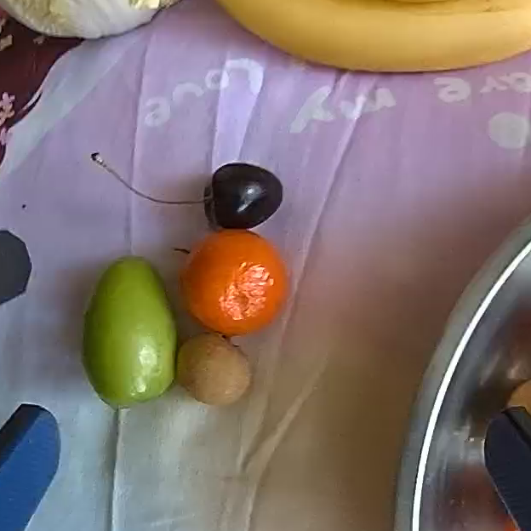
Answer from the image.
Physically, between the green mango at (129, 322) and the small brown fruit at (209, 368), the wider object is the green mango.
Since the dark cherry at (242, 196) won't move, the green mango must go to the right in the image to meet it.
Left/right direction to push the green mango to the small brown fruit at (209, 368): right.
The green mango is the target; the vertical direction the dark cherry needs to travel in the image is down.
